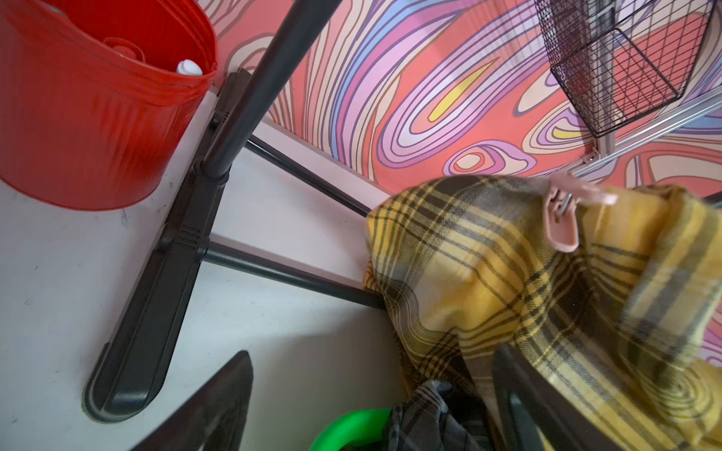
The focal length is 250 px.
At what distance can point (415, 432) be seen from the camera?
0.20 m

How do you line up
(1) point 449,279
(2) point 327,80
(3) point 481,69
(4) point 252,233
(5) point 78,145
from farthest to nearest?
(3) point 481,69 → (2) point 327,80 → (4) point 252,233 → (1) point 449,279 → (5) point 78,145

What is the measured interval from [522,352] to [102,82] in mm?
306

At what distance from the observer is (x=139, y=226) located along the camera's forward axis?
22.8cm

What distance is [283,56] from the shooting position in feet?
0.58

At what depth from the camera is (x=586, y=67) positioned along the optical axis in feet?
1.46

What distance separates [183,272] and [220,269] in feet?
0.19

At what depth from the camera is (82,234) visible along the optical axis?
7.81 inches

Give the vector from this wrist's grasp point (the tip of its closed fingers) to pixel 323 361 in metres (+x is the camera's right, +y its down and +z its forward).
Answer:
(-0.046, 0.108, 0.211)

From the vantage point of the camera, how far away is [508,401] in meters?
0.09

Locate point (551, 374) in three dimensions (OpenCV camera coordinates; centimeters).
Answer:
(13.4, 10.2, 17.9)

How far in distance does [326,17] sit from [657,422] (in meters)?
0.32

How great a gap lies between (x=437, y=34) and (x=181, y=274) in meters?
0.46

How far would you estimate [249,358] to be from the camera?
9.5 cm

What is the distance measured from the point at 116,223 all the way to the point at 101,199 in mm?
25

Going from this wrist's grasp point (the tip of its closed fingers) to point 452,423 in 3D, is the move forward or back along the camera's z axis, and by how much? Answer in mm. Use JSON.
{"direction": "forward", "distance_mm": 108}

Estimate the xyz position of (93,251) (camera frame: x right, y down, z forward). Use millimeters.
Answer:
(-213, 22, 199)

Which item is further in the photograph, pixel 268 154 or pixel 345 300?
pixel 345 300

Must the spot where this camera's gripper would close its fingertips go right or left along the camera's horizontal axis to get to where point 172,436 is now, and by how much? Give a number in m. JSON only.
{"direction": "left", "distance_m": 0.045}

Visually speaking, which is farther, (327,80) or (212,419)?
(327,80)

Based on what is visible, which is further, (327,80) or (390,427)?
(327,80)

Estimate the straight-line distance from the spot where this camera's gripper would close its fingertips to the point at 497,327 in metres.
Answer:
0.16

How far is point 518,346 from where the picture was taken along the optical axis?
190mm

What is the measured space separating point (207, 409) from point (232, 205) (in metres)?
0.27

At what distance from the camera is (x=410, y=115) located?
0.51m

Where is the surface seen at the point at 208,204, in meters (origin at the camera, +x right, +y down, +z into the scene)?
(-0.150, -0.016, 0.247)

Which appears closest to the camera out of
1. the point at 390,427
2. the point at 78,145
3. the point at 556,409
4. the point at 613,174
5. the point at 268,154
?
the point at 556,409
